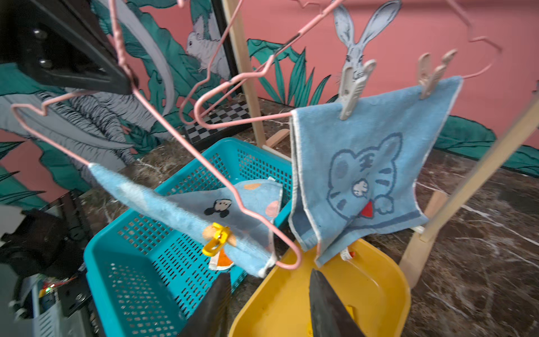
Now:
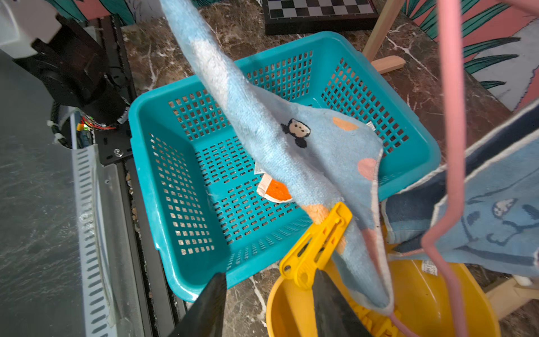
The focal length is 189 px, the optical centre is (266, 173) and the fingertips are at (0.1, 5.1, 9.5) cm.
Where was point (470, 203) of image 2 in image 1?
[333, 196]
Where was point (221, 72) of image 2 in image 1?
[139, 194]
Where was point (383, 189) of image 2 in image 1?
[279, 217]
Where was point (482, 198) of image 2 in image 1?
[334, 190]
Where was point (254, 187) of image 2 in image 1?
[207, 266]
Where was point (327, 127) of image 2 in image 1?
[241, 193]
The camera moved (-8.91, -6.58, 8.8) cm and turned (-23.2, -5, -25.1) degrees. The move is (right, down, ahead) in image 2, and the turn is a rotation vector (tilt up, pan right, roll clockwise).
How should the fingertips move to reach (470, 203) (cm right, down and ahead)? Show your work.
Same point in image 1: (333, 196)
Lens distortion: small
Without the rotation = (333, 196) rotated by (23.2, 5, 25.1) degrees = (352, 152)
Shift in x = 352 − 470 = -118 px
Pixels from centre = 352 − 266 = 86 px
Depth = (focal length × move right − pixels from centre × move ahead) ÷ shift = (189 × (-8.91) − 86 × 8.8) ÷ (-118) = (-1683.99 − 756.8) ÷ (-118) = -2440.79 ÷ (-118) = 20.7 cm
Right of the camera ≈ 22.5 cm
Down from the camera ≈ 3.1 cm
Offset = (right, down, depth) − fingertips = (22.5, 3.1, 20.7) − (0.1, 5.1, 9.5) = (22.4, -2.0, 11.2) cm
Between the fingers? no
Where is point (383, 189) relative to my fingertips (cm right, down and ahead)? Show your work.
Same point in image 1: (279, 217)
Lens distortion: small
Without the rotation = (279, 217) rotated by (23.2, 5, 25.1) degrees = (292, 147)
Shift in x = 292 − 383 = -91 px
Pixels from centre = 292 − 266 = 26 px
Depth = (focal length × move right − pixels from centre × move ahead) ÷ shift = (189 × (-8.91) − 26 × 8.8) ÷ (-91) = (-1683.99 − 228.8) ÷ (-91) = -1912.79 ÷ (-91) = 21.0 cm
Right of the camera = (x − centre x) × depth ÷ focal length = (383 − 266) × 21.0 ÷ 189 = 13.0 cm
Down from the camera = (y − centre y) × depth ÷ focal length = (189 − 173) × 21.0 ÷ 189 = 1.8 cm
Offset = (right, down, depth) − fingertips = (13.0, 1.8, 21.0) − (0.1, 5.1, 9.5) = (12.9, -3.3, 11.5) cm
Between the fingers? no
